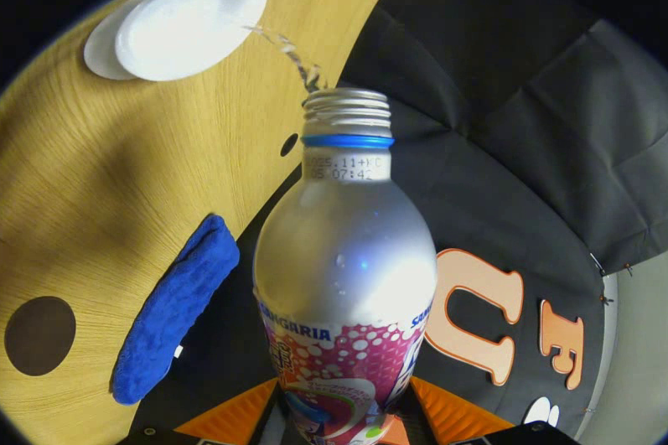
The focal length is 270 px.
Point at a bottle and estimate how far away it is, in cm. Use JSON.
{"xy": [345, 269], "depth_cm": 7.1}
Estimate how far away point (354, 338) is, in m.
0.078
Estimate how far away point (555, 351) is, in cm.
59.1
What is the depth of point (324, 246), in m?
0.072
